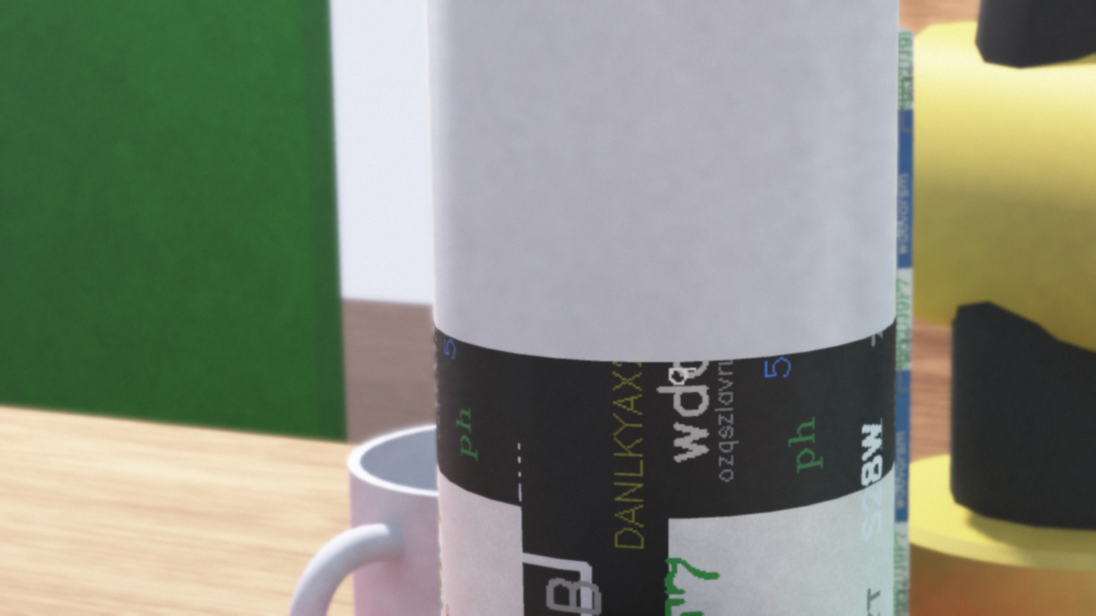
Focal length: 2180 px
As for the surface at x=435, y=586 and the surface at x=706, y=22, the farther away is the surface at x=435, y=586.
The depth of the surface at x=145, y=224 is 298.3 centimeters.
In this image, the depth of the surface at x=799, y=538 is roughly 38.6 centimeters.
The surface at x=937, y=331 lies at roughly 251.0 centimeters from the camera.
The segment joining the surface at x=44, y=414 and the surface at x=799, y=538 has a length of 69.8 centimeters.
